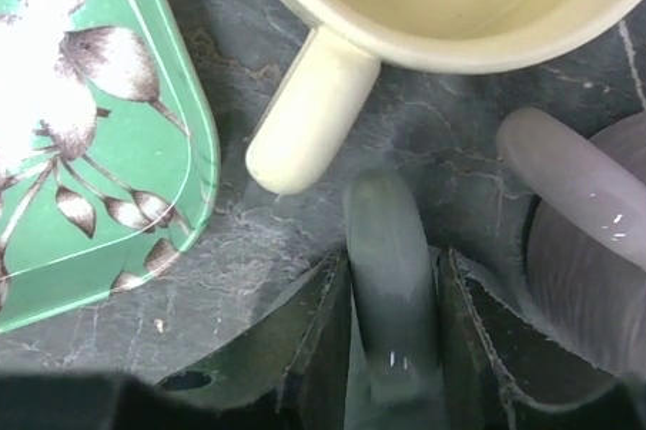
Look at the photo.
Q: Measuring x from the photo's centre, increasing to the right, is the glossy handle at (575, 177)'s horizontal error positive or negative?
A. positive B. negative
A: A
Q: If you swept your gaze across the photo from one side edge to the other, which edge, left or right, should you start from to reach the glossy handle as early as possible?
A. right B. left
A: A
